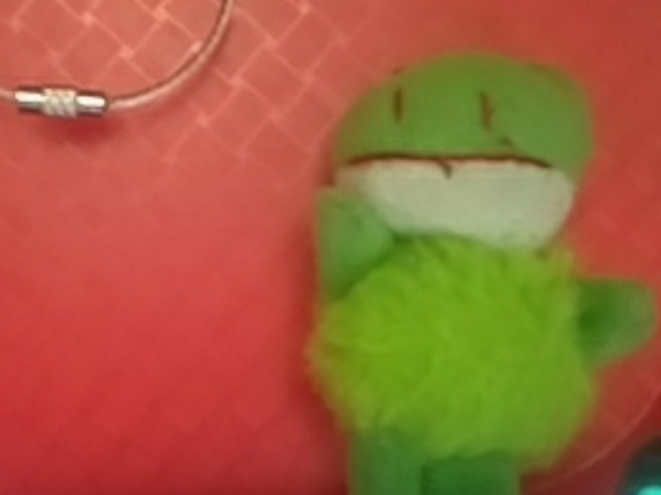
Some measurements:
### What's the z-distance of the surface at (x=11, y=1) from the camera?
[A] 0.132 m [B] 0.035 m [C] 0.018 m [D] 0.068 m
A

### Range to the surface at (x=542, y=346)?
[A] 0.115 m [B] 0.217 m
A

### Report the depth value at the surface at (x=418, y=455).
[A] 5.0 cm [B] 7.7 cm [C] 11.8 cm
C

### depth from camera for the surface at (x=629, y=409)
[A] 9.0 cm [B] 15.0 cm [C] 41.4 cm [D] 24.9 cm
B

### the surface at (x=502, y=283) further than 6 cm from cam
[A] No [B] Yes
B

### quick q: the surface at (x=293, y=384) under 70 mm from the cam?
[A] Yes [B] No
B

